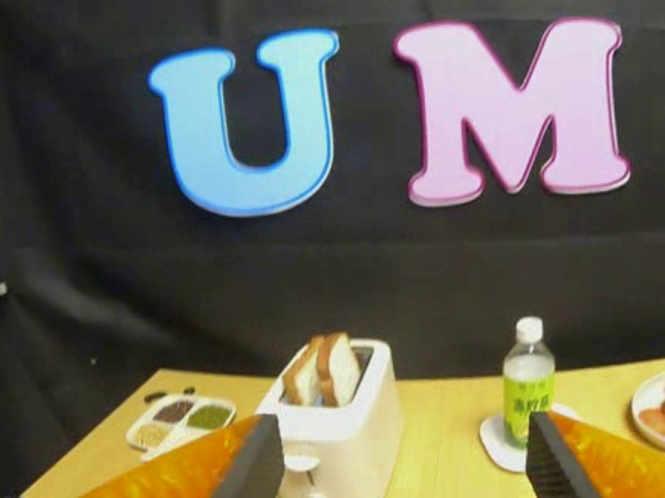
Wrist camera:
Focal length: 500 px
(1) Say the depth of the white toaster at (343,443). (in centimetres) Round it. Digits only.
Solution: 48
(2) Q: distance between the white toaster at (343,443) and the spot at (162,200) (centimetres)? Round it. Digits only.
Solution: 59
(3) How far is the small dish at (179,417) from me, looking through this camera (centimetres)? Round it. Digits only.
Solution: 77
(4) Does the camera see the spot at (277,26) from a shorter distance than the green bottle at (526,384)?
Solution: No.
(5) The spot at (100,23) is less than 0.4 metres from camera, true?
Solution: No.
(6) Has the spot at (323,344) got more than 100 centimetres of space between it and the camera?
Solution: No.
